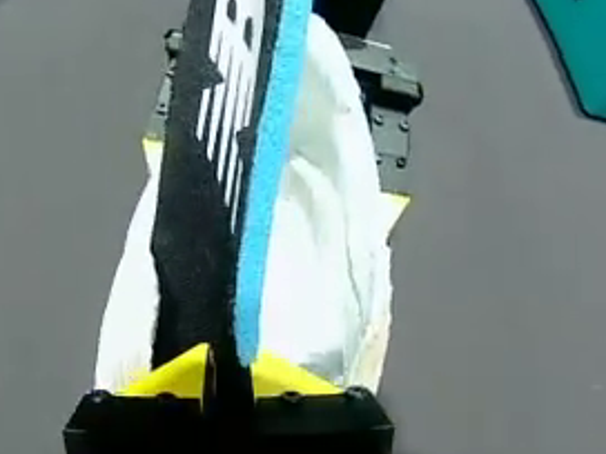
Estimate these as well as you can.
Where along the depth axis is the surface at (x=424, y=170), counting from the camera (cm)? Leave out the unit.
27.7
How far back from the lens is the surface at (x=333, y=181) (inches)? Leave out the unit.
6.0
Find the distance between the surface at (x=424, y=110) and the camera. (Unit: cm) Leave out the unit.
30.0
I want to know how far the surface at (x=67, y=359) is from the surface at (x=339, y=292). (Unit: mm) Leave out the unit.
137
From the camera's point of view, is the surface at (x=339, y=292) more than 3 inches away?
yes
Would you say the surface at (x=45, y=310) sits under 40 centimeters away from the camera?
yes
